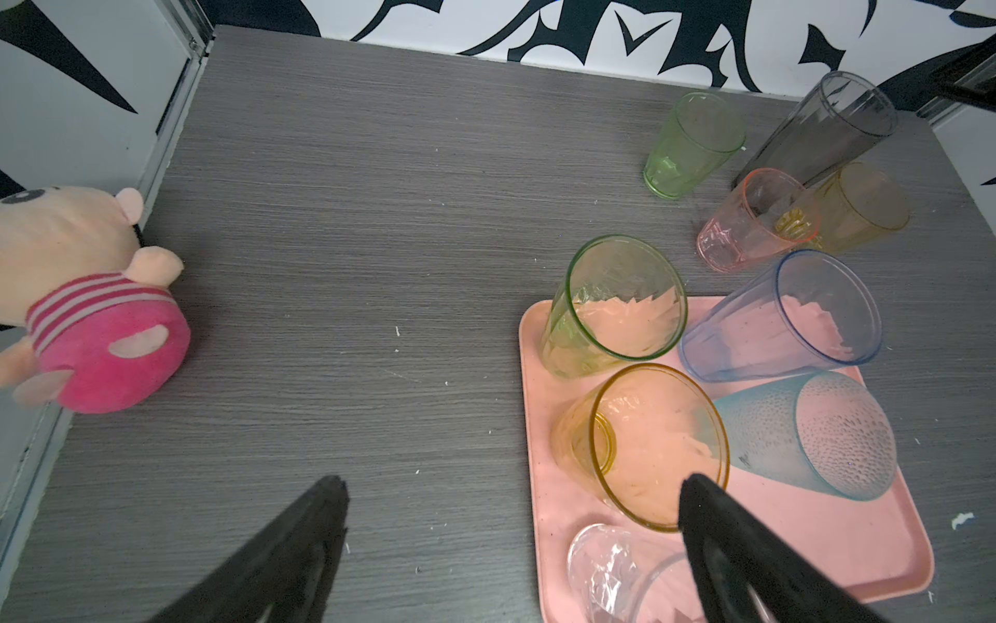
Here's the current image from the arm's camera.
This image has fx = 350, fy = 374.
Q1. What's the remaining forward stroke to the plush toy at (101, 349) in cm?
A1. 13.6 centimeters

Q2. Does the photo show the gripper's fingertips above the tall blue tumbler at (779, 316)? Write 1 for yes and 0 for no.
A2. 0

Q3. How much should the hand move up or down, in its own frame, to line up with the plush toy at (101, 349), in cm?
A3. down by 4.5 centimeters

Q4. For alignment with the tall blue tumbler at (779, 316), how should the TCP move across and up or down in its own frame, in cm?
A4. right by 19.6 centimeters and down by 3.4 centimeters

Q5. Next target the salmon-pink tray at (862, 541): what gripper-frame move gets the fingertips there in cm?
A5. right by 33.8 centimeters, down by 25.2 centimeters and forward by 13.2 centimeters

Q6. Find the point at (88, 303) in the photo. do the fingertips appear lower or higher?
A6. lower

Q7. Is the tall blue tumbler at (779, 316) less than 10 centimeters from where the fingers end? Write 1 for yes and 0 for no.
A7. 0

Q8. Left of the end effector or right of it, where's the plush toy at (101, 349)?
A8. left

